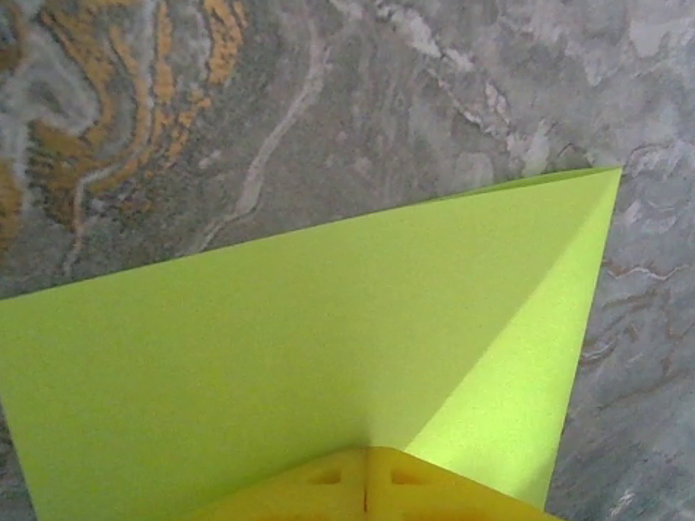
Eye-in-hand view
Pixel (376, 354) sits 8.5 cm from the camera.
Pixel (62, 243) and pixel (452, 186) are 5.1 cm apart.
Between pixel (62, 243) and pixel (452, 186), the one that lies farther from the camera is pixel (452, 186).
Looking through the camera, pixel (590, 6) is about 8.5 cm away.
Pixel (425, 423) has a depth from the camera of 9.8 cm.
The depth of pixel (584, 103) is 9.2 cm.
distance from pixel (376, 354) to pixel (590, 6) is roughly 6.1 cm
